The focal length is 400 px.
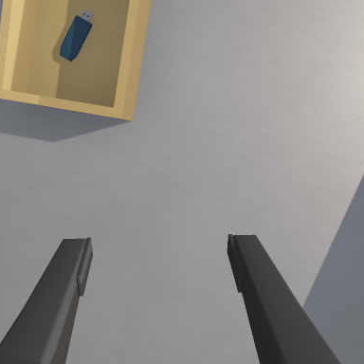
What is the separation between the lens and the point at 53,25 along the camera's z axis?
0.315 meters

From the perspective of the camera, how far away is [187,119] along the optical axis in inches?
12.62

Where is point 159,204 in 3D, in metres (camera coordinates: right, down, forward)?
(-0.018, 0.019, 0.330)

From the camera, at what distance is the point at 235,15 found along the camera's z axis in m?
0.310

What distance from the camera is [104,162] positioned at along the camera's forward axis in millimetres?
328

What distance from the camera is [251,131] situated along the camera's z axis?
31.9 centimetres

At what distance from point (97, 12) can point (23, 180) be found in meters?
0.150

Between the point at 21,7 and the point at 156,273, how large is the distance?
23.1cm

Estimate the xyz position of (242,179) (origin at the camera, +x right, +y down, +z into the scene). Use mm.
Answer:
(48, -2, 323)

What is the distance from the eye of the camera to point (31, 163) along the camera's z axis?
0.332 m

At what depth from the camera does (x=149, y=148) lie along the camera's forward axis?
0.325 m

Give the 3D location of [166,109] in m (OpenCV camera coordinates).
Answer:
(-0.013, -0.058, 0.321)

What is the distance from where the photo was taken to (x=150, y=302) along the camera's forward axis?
339 mm

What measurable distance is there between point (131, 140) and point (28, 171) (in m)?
0.092

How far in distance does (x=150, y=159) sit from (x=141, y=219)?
50 millimetres

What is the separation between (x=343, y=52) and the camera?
0.309 meters
